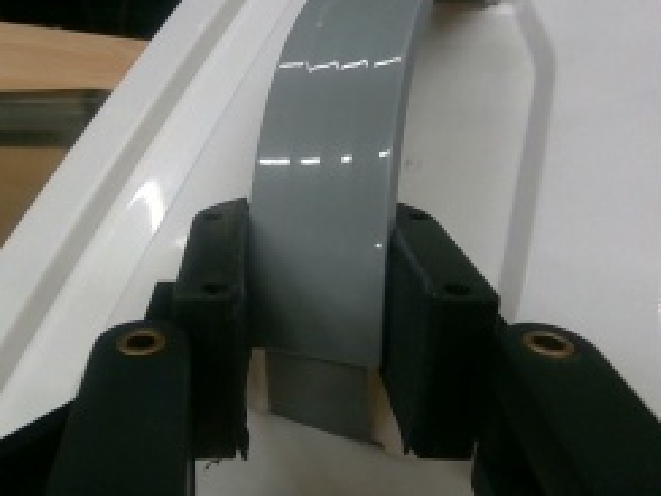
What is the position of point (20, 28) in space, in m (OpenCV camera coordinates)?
(-0.317, -0.225, 0.557)

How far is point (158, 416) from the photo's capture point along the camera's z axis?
5.7cm

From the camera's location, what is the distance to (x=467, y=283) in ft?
0.255

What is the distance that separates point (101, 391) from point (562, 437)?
0.045 meters

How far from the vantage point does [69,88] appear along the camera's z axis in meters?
0.481

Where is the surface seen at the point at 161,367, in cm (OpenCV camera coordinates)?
(-1.9, 1.3, 6.4)

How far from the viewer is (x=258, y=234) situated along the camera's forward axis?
0.092m

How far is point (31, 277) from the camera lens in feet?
0.390

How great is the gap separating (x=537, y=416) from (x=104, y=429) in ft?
0.142

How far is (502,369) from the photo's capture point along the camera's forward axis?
0.072 m

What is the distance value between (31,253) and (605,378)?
11.3 cm

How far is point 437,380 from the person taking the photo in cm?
7.7

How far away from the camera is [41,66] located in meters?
0.504

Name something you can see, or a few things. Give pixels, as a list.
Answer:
- white lid (629, 172)
